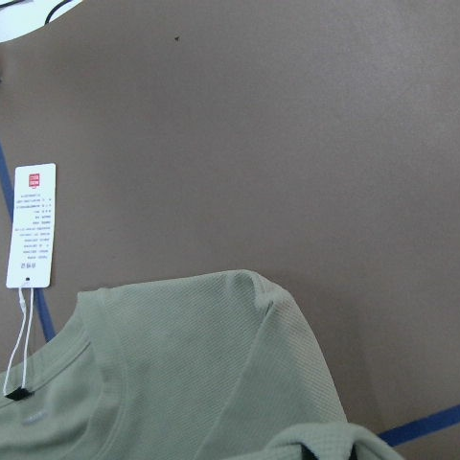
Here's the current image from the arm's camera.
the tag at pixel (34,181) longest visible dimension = 0.099 metres
